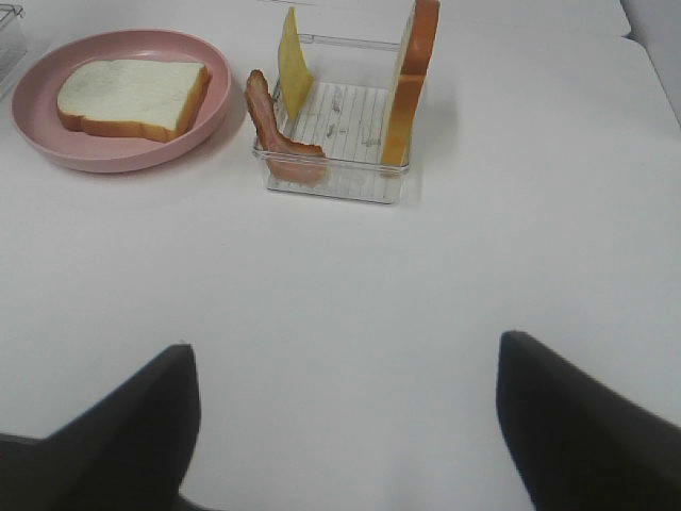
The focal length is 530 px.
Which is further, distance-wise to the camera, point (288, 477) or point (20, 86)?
point (20, 86)

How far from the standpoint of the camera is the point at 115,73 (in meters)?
0.53

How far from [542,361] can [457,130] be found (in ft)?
1.50

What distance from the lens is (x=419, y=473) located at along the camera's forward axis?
327mm

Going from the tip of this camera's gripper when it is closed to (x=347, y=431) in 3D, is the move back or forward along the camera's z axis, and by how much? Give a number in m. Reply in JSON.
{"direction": "forward", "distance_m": 0.221}

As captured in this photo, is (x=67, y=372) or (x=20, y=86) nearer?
(x=67, y=372)

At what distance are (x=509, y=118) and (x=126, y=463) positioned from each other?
52.9 centimetres

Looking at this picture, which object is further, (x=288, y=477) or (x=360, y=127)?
(x=360, y=127)

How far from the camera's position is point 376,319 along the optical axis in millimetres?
393

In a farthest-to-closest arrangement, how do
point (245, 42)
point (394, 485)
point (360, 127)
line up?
1. point (245, 42)
2. point (360, 127)
3. point (394, 485)

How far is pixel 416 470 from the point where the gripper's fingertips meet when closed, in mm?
240

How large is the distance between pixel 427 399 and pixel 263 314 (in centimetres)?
13.1

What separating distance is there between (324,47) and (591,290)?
34.7 centimetres

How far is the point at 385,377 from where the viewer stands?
14.35 inches

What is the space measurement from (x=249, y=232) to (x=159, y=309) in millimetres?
94

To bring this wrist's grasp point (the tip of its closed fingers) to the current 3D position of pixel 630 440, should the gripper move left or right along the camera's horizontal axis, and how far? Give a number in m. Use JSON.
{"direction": "right", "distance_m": 0.040}

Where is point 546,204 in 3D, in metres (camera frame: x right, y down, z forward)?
(0.180, -0.028, 0.471)

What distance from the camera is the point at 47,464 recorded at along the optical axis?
0.239 feet

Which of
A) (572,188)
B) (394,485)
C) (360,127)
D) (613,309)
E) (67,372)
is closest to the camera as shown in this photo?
(394,485)

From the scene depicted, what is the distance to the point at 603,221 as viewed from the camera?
0.46 meters

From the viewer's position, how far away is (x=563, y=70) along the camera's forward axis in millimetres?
600

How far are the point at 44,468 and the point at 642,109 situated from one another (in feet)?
2.05

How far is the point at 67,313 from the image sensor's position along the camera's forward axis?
39.0cm

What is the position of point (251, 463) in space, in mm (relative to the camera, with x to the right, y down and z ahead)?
(-55, 139, 328)

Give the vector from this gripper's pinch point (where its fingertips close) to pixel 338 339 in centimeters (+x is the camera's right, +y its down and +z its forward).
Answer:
(-0.2, 4.3, 26.2)

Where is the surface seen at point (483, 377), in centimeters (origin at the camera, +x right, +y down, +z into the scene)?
(9.8, 9.7, 36.7)

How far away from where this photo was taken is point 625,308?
406mm
